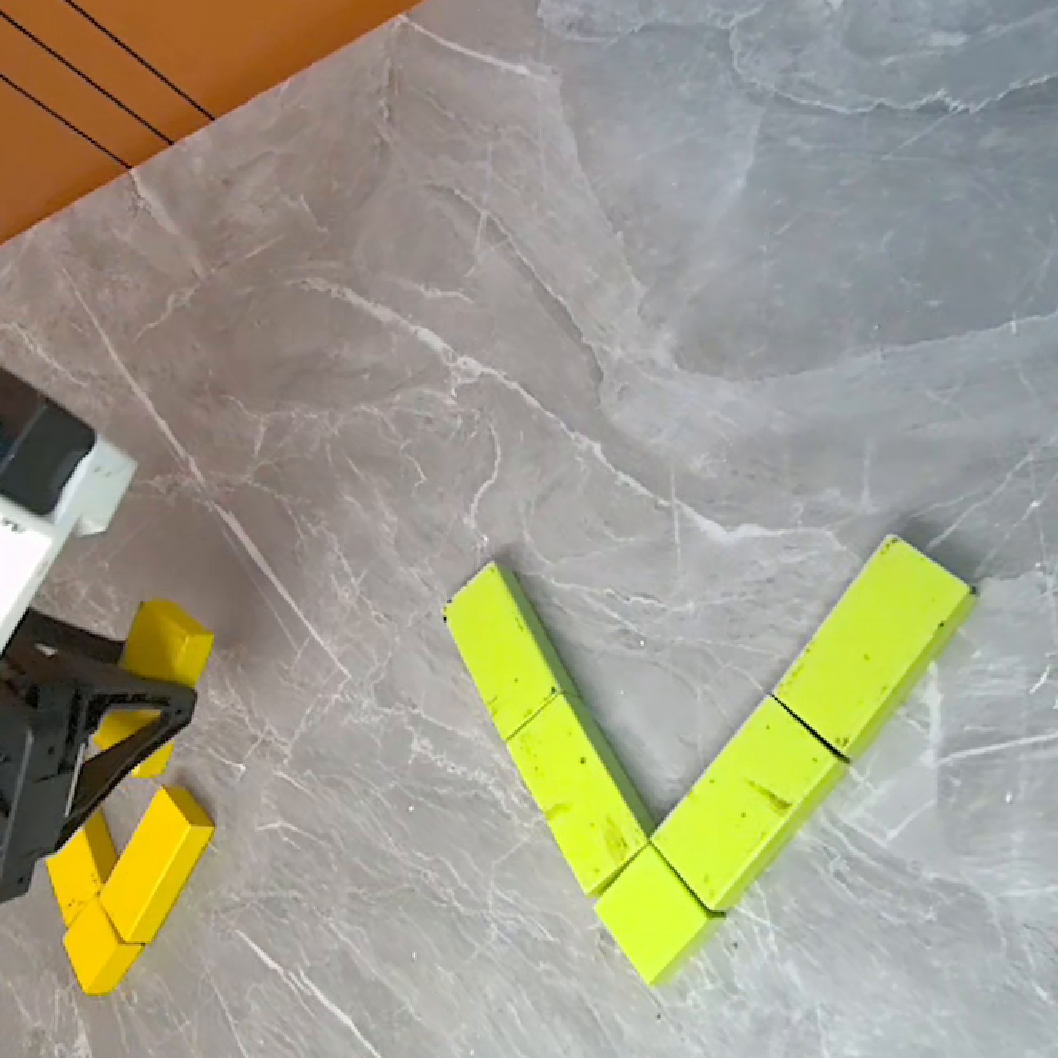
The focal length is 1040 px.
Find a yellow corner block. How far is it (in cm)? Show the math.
Location: (592, 808)
Edge pixels: (534, 715), (622, 865)
Apparent span = sqrt((622 - 534)^2 + (865 - 715)^2) = 174 px
True span: about 5.9 cm
Distance = focal length * true span / apparent span = 1040 * 5.9 / 174 = 35.3 cm
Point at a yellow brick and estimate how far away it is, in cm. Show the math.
Location: (509, 654)
Edge pixels: (471, 580), (537, 712)
Apparent span = sqrt((537 - 471)^2 + (712 - 580)^2) = 148 px
True span: about 5.8 cm
Distance = focal length * true span / apparent span = 1040 * 5.8 / 148 = 40.8 cm
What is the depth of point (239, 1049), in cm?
44.0
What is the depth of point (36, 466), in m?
0.323
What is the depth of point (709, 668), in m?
0.361
